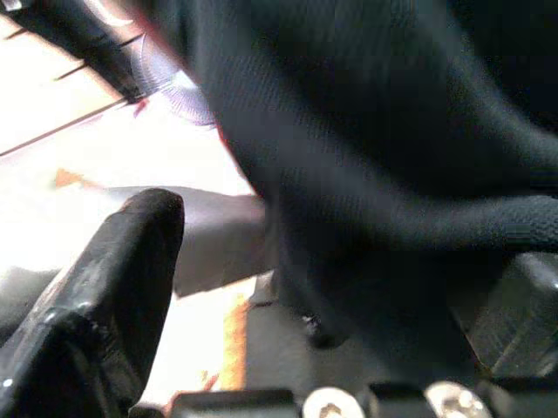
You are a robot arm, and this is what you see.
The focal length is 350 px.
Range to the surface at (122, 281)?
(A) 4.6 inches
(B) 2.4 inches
(B) 2.4 inches

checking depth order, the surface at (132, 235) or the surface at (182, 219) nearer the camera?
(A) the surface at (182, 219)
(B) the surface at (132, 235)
(B) the surface at (132, 235)

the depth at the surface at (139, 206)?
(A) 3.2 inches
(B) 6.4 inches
(A) 3.2 inches

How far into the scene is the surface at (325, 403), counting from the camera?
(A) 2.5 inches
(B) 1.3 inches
(A) 2.5 inches

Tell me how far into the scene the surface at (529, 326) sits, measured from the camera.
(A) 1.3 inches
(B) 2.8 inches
(B) 2.8 inches

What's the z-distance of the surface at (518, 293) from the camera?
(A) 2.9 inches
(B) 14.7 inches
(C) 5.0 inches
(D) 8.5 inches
(A) 2.9 inches

